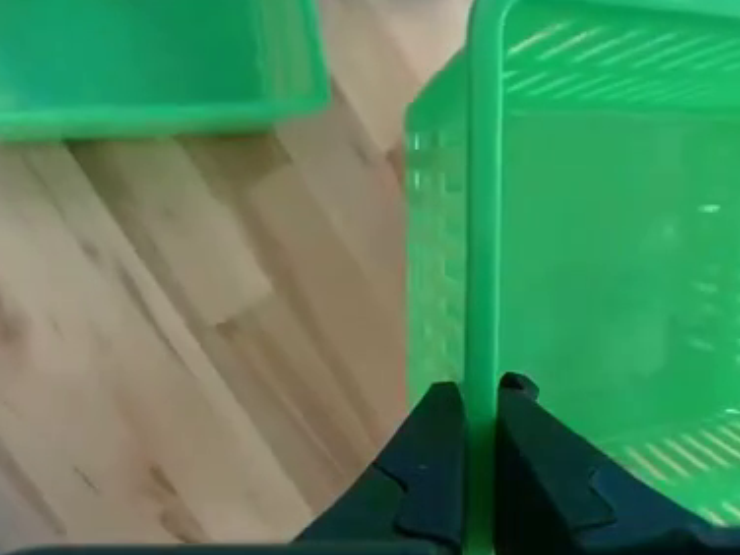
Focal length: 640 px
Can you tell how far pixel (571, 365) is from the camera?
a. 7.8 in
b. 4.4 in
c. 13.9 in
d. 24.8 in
a
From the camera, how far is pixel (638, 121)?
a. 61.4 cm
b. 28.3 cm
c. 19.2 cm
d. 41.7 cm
c
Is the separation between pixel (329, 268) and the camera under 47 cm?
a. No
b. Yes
b
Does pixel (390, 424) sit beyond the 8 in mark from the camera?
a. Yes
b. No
a
